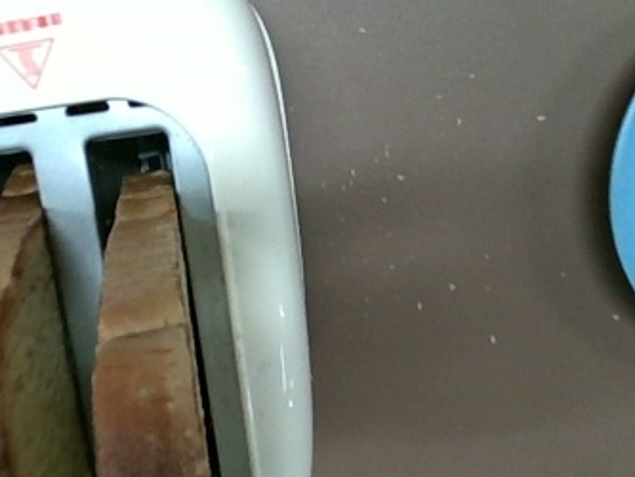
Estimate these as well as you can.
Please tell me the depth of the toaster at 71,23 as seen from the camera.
approx. 7.9 in
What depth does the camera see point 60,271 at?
approx. 8.7 in
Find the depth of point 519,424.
approx. 16.4 in
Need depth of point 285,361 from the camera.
approx. 9.1 in
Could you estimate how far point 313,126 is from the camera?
approx. 14.7 in
